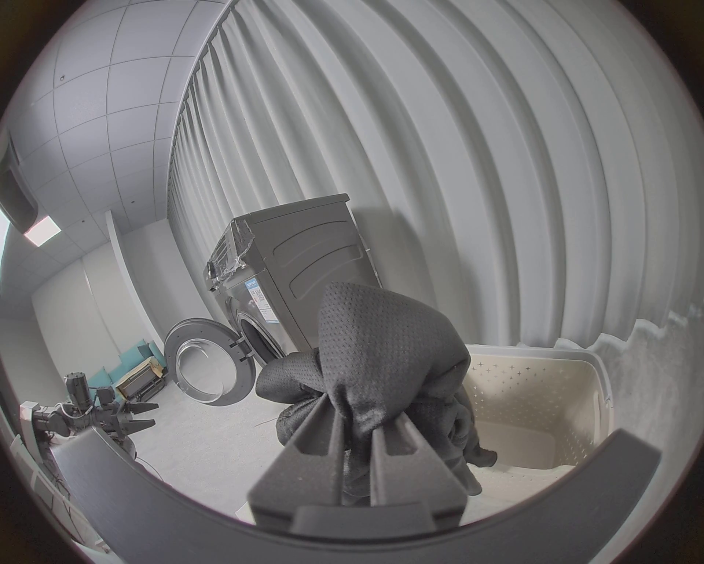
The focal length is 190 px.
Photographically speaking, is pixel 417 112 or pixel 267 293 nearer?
pixel 267 293

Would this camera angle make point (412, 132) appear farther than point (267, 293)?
Yes

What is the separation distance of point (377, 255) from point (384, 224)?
0.435 feet

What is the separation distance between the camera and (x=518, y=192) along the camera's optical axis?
1.444 feet

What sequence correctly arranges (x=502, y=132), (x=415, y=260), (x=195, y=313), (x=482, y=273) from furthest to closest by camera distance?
(x=195, y=313), (x=415, y=260), (x=482, y=273), (x=502, y=132)

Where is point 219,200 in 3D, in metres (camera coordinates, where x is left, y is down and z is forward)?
(1.104, -0.667, 1.305)

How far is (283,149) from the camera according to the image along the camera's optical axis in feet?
2.898

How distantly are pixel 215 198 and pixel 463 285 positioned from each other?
187.4 centimetres

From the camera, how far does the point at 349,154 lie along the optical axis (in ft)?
2.264

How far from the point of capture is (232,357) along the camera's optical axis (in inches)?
28.47

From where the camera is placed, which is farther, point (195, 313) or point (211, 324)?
point (195, 313)

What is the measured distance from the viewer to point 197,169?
1.386m

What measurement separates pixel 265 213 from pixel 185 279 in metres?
4.541

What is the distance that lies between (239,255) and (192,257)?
3573mm

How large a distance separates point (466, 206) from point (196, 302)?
4828mm

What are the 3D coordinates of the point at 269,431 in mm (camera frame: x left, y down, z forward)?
(441, 789, 795)

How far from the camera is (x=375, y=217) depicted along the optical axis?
0.761m

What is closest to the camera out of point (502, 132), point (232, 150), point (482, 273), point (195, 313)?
point (502, 132)

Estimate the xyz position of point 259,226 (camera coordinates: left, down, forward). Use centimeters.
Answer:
(20.5, -12.2, 38.7)

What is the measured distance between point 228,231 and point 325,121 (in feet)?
2.114

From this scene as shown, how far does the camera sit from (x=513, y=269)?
55.9 cm

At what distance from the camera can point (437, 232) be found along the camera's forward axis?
0.664 meters

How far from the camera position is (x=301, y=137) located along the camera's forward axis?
75.7 centimetres
